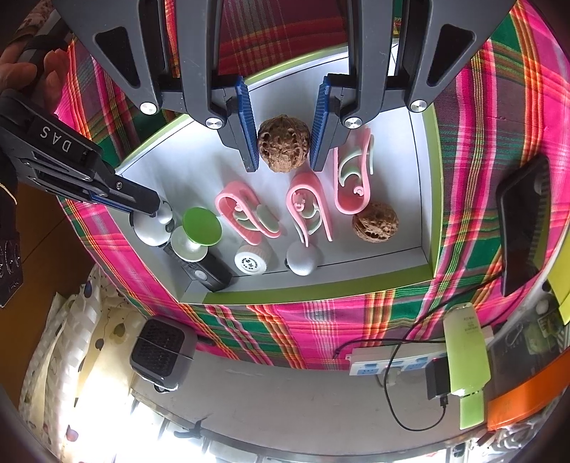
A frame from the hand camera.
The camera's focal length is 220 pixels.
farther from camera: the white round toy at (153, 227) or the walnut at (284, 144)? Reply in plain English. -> It's the white round toy.
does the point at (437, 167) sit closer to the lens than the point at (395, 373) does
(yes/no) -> yes
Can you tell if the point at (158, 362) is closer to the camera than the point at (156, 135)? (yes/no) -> no
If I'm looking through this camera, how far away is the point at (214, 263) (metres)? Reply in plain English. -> Looks like 0.187 metres.
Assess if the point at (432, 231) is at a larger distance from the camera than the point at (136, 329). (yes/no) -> no
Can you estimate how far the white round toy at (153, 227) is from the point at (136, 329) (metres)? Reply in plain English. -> About 0.613 metres.
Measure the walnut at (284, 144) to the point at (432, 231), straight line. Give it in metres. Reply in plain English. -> The distance is about 0.104 metres.
